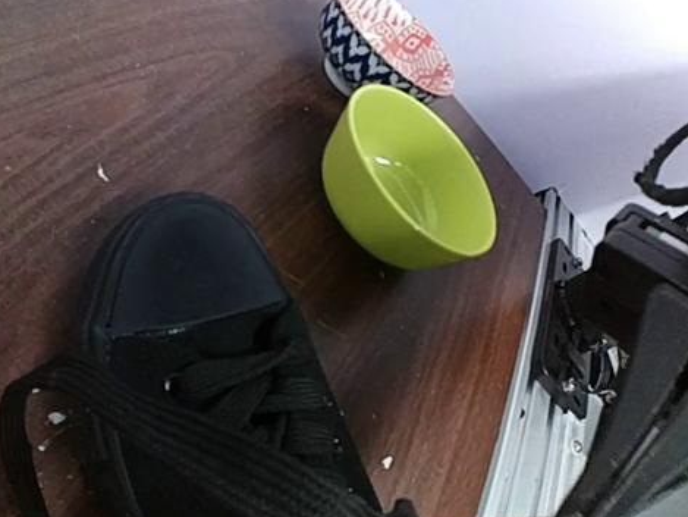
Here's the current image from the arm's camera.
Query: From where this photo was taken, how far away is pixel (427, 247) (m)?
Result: 0.238 m
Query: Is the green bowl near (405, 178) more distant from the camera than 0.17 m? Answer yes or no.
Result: Yes
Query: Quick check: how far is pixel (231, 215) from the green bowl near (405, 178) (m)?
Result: 0.164 m
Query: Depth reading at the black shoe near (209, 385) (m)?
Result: 0.134 m
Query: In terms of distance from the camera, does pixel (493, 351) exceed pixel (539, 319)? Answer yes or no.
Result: No
